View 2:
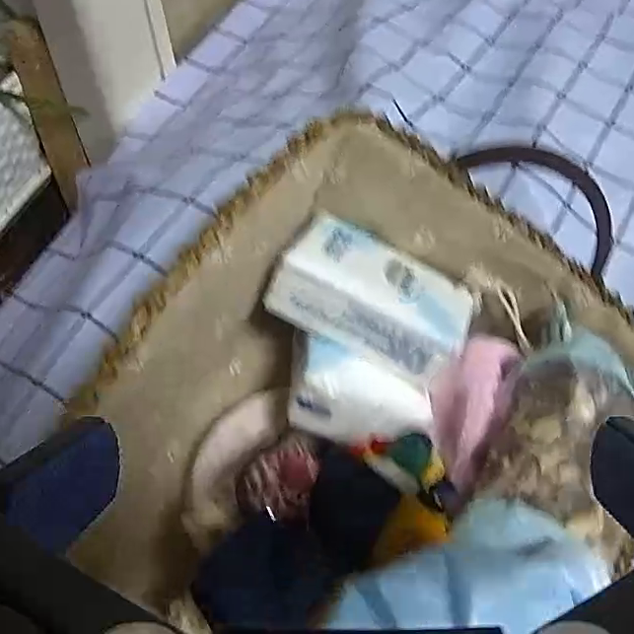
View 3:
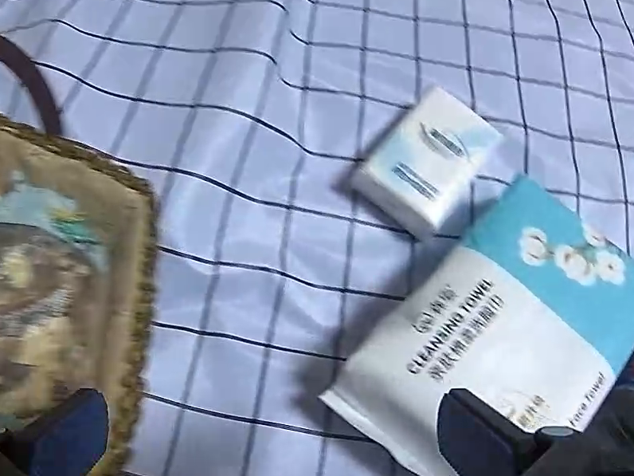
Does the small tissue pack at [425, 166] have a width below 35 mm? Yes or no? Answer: no
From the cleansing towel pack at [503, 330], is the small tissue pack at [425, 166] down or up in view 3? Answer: up
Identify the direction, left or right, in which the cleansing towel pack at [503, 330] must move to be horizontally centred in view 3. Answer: left
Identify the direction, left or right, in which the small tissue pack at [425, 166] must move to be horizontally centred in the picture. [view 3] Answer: left
